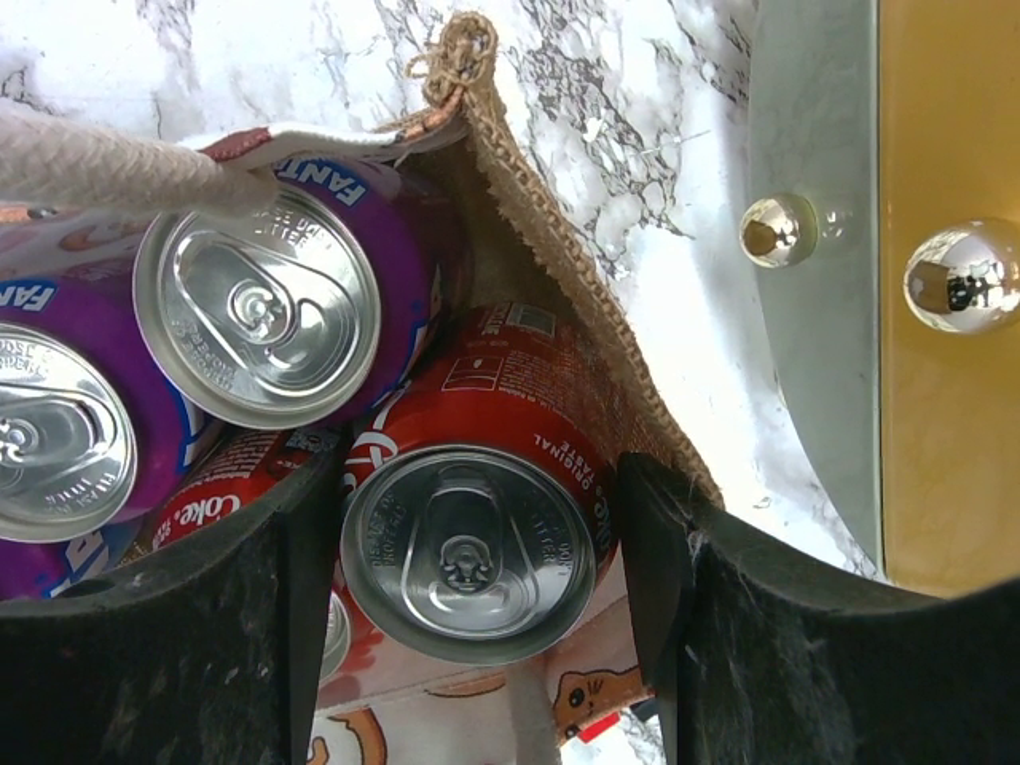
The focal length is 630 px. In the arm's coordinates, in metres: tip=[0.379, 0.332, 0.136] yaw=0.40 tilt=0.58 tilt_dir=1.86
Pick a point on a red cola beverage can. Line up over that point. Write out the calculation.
Red cola beverage can: pixel (480, 541)
Where the gripper would land: (484, 462)
Error right in the image ≈ -0.002 m
Error up in the image ≈ -0.005 m
Image right, in the arm's axes = (cos(yaw), sin(yaw)) = (cos(0.40), sin(0.40)) = (0.921, 0.389)
Image up, in the arm's axes = (-sin(yaw), cos(yaw)) = (-0.389, 0.921)
Move = error right · image right + error up · image up = -0.002 · (0.921, 0.389) + (-0.005) · (-0.389, 0.921) = (0.000, -0.005) m
Target = tip + move = (0.379, 0.332) + (0.000, -0.005) = (0.379, 0.327) m
Distance to move = √(0.000² + (-0.005)²) = 0.005 m
Lined up to begin with (within 0.02 m)? 0.005 < 0.02, so yes
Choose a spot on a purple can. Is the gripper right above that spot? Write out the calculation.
Purple can: pixel (284, 317)
Where the gripper would land: (484, 462)
Error right in the image ≈ -0.040 m
Error up in the image ≈ 0.038 m
Image right, in the arm's axes = (cos(yaw), sin(yaw)) = (cos(0.40), sin(0.40)) = (0.921, 0.389)
Image up, in the arm's axes = (-sin(yaw), cos(yaw)) = (-0.389, 0.921)
Move = error right · image right + error up · image up = -0.040 · (0.921, 0.389) + 0.038 · (-0.389, 0.921) = (-0.052, 0.019) m
Target = tip + move = (0.379, 0.332) + (-0.052, 0.019) = (0.327, 0.351) m
Distance to move = √((-0.052)² + 0.019²) = 0.055 m
Lined up (within 0.02 m)? 0.055 ≥ 0.02, so no
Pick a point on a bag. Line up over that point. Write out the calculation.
Bag: pixel (362, 710)
Where the gripper would land: (484, 462)
Error right in the image ≈ -0.033 m
Error up in the image ≈ -0.066 m
Image right, in the arm's axes = (cos(yaw), sin(yaw)) = (cos(0.40), sin(0.40)) = (0.921, 0.389)
Image up, in the arm's axes = (-sin(yaw), cos(yaw)) = (-0.389, 0.921)
Move = error right · image right + error up · image up = -0.033 · (0.921, 0.389) + (-0.066) · (-0.389, 0.921) = (-0.005, -0.074) m
Target = tip + move = (0.379, 0.332) + (-0.005, -0.074) = (0.374, 0.258) m
Distance to move = √((-0.005)² + (-0.074)²) = 0.074 m
Lined up to begin with (within 0.02 m)? 0.074 ≥ 0.02, so no
